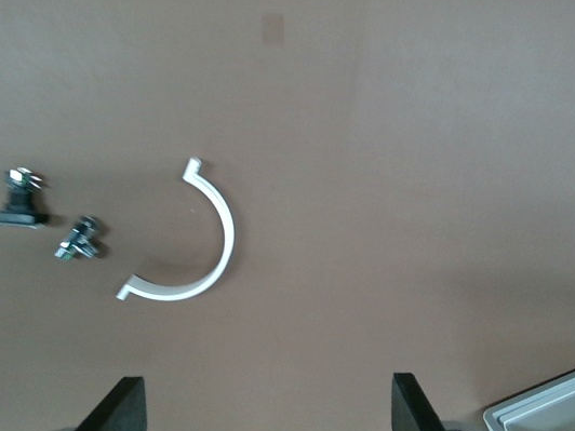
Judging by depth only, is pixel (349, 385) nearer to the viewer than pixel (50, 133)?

no

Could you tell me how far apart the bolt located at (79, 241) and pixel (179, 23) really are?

They're about 27.6 cm apart.

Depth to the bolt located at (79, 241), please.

The depth is 50.1 cm.

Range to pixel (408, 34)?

46.3 cm or so.

